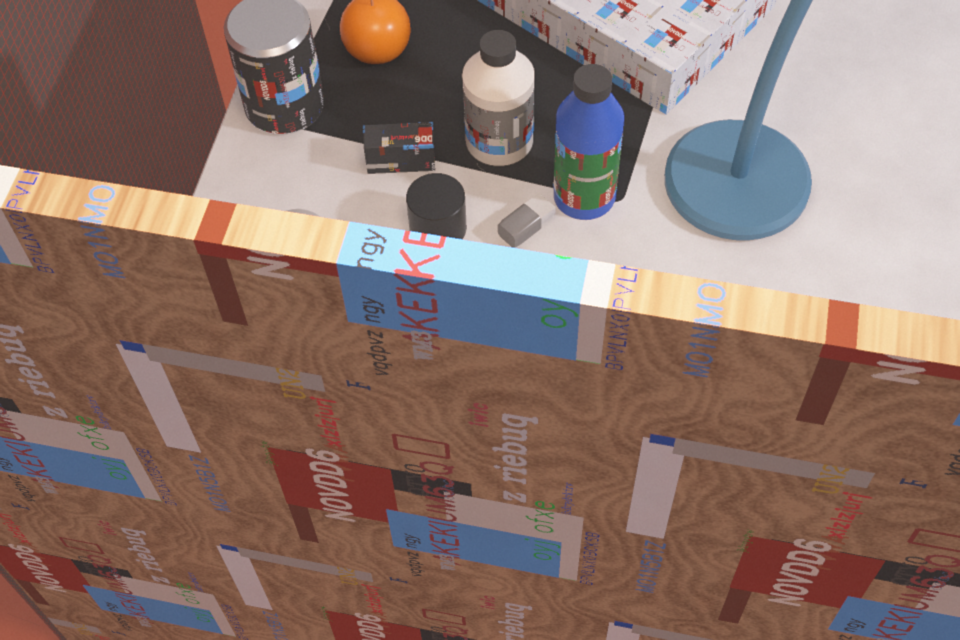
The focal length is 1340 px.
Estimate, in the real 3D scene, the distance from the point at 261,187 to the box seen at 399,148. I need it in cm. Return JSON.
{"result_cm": 13.0}

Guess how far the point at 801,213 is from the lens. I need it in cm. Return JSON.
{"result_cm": 115.3}

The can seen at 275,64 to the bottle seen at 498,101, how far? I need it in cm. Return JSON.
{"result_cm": 19.3}

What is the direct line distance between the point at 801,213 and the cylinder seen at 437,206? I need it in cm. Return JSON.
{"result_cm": 31.4}

